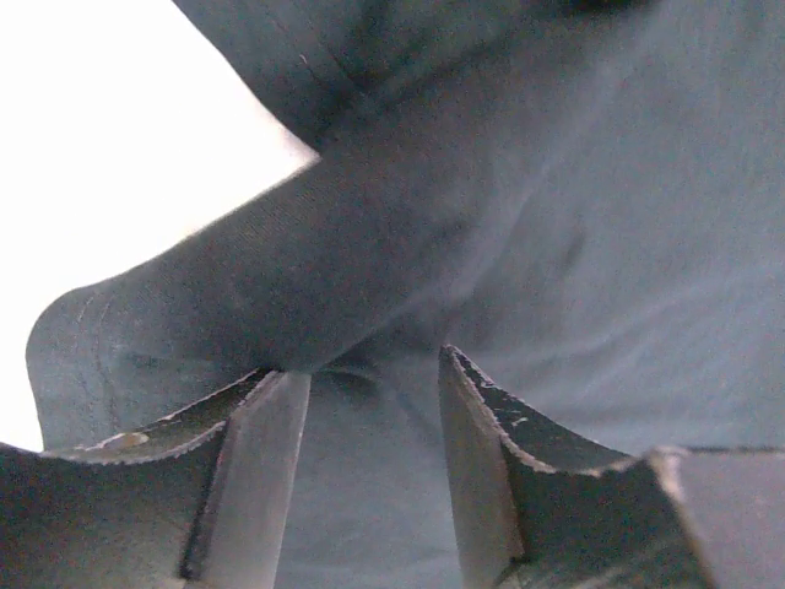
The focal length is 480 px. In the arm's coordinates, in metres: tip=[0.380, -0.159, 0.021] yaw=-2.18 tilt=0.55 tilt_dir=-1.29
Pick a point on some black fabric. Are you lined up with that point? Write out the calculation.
Black fabric: pixel (555, 203)
Going straight down, the gripper lands at: (362, 339)
Gap right in the image ≈ 0.072 m
Gap up in the image ≈ 0.039 m
Image right, in the arm's axes = (cos(yaw), sin(yaw)) = (cos(-2.18), sin(-2.18)) = (-0.572, -0.820)
Image up, in the arm's axes = (-sin(yaw), cos(yaw)) = (0.820, -0.572)
Move = gap right × image right + gap up × image up = 0.072 × (-0.572, -0.820) + 0.039 × (0.820, -0.572) = (-0.009, -0.081) m
New position = tip + move = (0.380, -0.159) + (-0.009, -0.081) = (0.371, -0.240) m
Distance to move = √((-0.009)² + (-0.081)²) = 0.081 m
Lined up (within 0.02 m)? 0.081 ≥ 0.02, so no
